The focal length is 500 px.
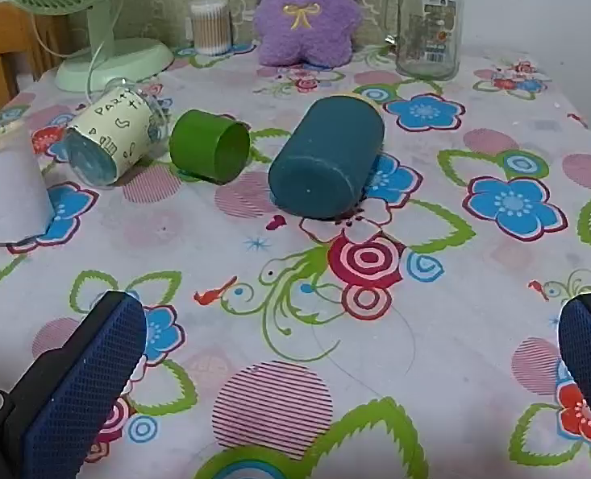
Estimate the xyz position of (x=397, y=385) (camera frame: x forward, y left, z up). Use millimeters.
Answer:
(240, -49, -75)

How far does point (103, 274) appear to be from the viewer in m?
0.317

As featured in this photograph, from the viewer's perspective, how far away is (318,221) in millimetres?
351

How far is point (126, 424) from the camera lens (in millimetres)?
229

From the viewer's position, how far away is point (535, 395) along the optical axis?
0.731 ft

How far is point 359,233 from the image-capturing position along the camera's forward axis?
13.31 inches

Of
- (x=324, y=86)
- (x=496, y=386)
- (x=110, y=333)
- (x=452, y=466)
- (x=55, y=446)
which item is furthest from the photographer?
(x=324, y=86)

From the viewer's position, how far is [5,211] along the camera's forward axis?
324 mm

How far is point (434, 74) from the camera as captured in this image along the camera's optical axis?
1.793 feet

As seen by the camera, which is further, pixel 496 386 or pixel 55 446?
pixel 496 386

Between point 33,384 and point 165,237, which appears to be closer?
point 33,384

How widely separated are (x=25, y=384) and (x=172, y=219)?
0.288 meters

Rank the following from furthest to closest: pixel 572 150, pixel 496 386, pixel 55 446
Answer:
pixel 572 150 > pixel 496 386 > pixel 55 446

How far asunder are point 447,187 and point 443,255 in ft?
0.268

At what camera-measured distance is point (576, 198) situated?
1.141 ft

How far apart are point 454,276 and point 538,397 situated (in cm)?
9.9

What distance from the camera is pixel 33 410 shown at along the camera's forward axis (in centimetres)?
7.3

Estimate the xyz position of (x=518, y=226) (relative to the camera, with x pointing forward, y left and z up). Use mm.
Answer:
(328, -158, 6)

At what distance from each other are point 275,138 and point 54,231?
8.52 inches

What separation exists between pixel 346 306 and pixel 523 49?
0.570 metres

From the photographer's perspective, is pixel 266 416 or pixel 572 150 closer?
pixel 266 416

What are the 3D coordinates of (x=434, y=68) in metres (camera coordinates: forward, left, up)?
(0.539, -0.161, 0.199)

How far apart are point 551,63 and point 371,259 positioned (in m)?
0.553
